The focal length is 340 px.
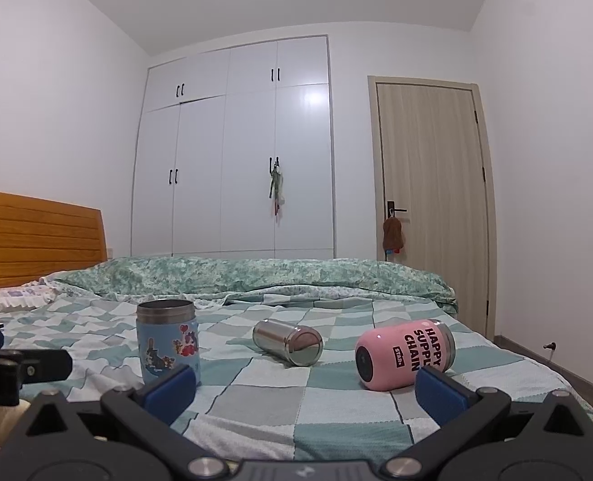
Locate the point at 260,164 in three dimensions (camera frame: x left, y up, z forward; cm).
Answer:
(27.0, 58.5, 252.4)

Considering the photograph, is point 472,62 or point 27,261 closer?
point 27,261

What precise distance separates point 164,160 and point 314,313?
226.3 cm

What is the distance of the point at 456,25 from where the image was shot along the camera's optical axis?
7.674 ft

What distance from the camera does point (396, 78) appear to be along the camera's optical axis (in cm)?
242.6

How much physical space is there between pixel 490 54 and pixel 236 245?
253.0cm

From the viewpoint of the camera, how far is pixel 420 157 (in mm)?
2349

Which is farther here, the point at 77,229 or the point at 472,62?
the point at 472,62

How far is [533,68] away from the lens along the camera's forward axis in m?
1.490

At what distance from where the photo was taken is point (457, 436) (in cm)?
6.1

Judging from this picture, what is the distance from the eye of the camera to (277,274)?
1.258 meters

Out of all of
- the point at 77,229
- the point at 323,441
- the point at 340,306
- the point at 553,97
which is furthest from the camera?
the point at 77,229

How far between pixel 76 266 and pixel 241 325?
164.3cm

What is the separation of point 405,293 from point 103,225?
225.2cm

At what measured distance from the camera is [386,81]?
2436mm

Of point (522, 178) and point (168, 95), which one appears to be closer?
point (522, 178)

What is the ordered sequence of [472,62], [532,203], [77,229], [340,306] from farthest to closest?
[472,62], [77,229], [532,203], [340,306]

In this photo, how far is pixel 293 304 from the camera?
112.4 centimetres

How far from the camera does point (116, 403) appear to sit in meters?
0.074

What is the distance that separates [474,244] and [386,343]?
7.283 ft

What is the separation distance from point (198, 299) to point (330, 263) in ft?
1.688

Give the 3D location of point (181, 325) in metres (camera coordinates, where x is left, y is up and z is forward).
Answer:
(0.140, -0.099, 0.382)

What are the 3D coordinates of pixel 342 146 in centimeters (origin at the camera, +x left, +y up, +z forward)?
(-33.5, 70.8, 244.3)
